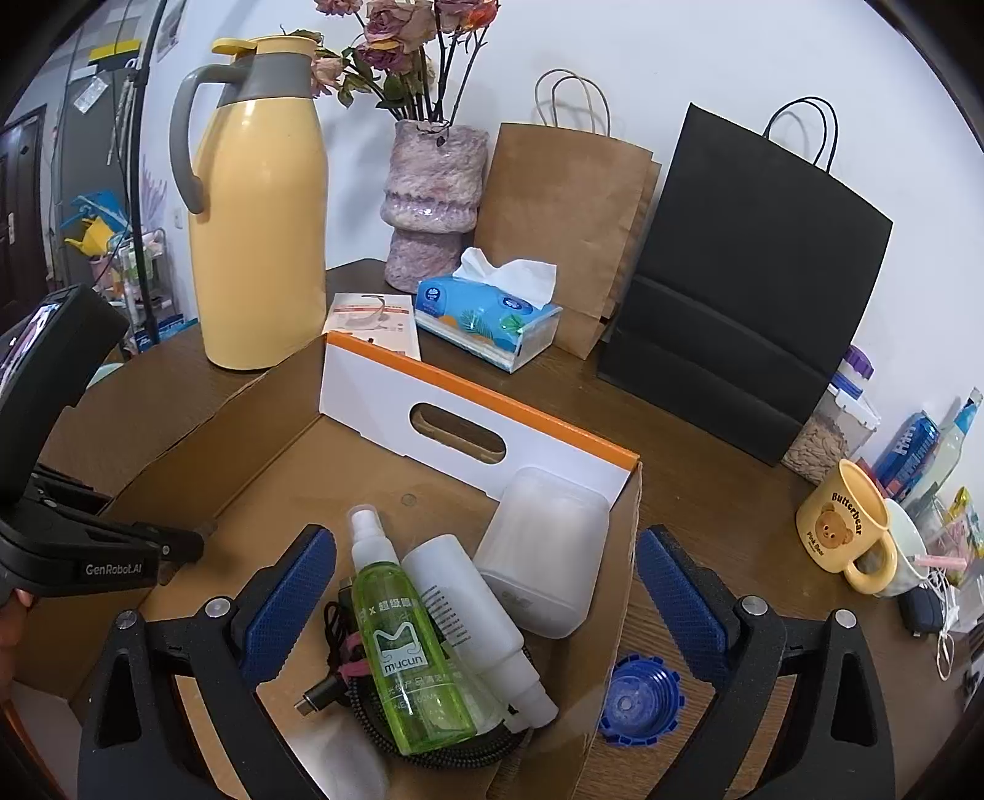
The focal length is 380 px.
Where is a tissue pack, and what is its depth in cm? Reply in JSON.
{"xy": [497, 326], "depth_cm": 35.9}
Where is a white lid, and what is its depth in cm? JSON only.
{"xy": [370, 545], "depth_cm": 16.9}
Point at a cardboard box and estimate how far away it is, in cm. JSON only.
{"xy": [268, 468], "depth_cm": 22.8}
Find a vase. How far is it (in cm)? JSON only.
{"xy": [438, 162], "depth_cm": 37.3}
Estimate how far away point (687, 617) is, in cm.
7.2
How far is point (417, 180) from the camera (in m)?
0.386
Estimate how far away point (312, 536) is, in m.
0.094
